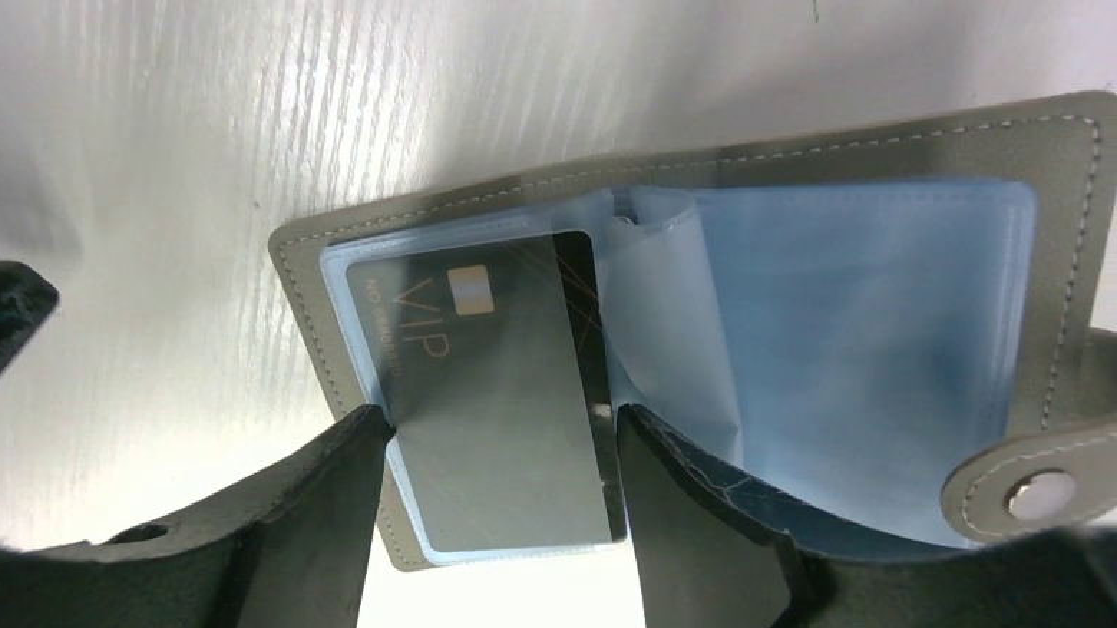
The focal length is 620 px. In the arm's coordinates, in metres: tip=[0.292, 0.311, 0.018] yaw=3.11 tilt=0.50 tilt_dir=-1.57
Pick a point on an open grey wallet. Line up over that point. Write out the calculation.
Open grey wallet: pixel (331, 273)
Going straight down, the gripper lands at: (499, 409)
Gap right in the picture ≈ -0.038 m
Gap up in the picture ≈ 0.034 m
Picture right, in the arm's axes = (cos(yaw), sin(yaw)) = (cos(3.11), sin(3.11)) = (-1.000, 0.032)
Picture up, in the arm's axes = (-sin(yaw), cos(yaw)) = (-0.032, -1.000)
Move = gap right * picture right + gap up * picture up = -0.038 * (-1.000, 0.032) + 0.034 * (-0.032, -1.000) = (0.037, -0.035) m
Goal = tip + move = (0.292, 0.311) + (0.037, -0.035) = (0.329, 0.276) m
Distance to move = sqrt(0.037^2 + (-0.035)^2) = 0.051 m
Already lined up (within 0.02 m)? 0.051 >= 0.02, so no
